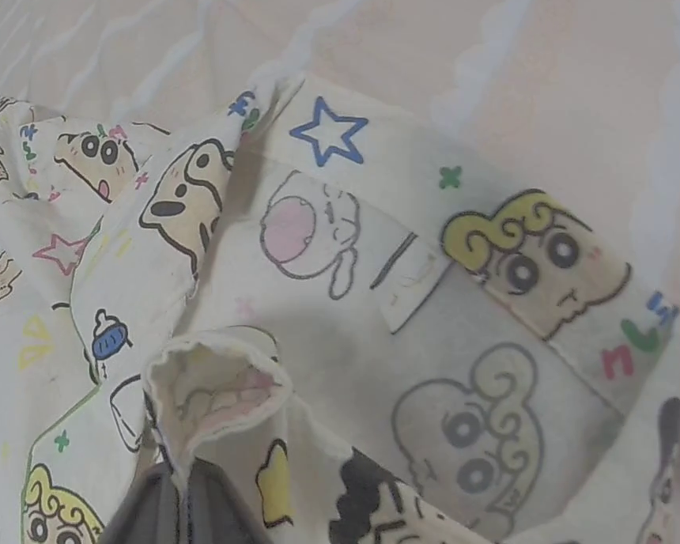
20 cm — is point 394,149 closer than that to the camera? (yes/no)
Yes.

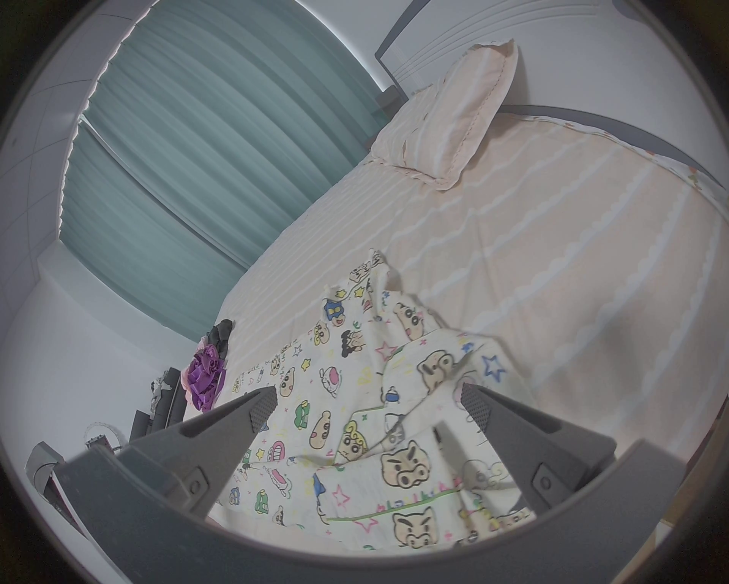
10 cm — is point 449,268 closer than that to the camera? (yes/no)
No.

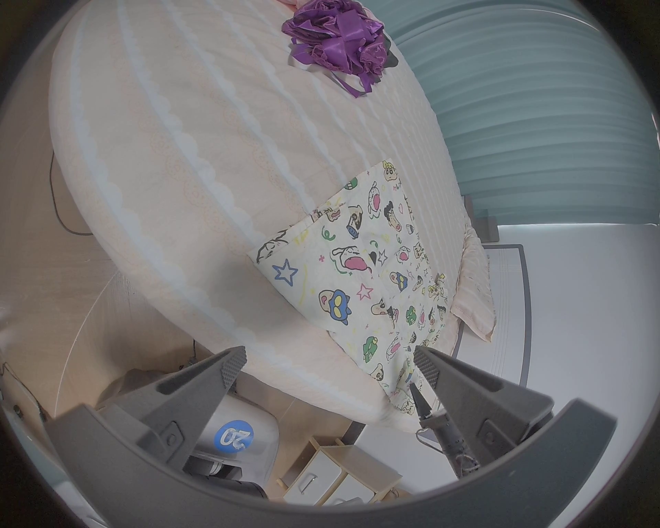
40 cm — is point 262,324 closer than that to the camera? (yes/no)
Yes.

